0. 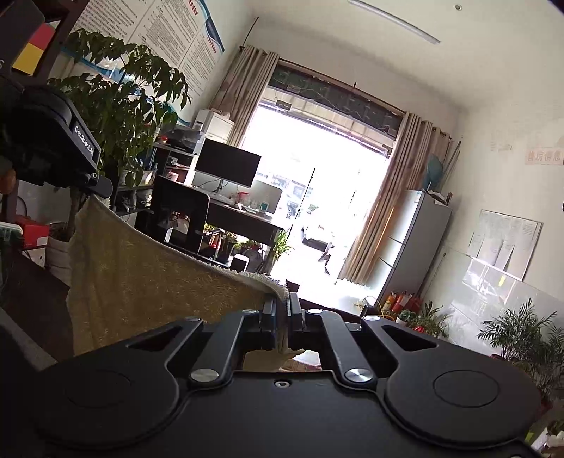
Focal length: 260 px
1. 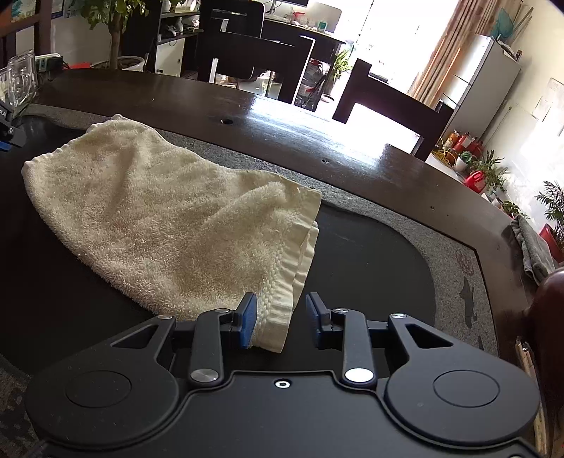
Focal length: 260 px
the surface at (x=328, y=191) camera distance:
0.3 metres.
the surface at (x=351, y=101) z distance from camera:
0.8 metres.
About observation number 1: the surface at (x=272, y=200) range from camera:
0.2 metres.
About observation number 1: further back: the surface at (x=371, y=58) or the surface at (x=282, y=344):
The surface at (x=371, y=58).
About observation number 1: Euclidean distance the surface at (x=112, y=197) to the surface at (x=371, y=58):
3.5 metres.
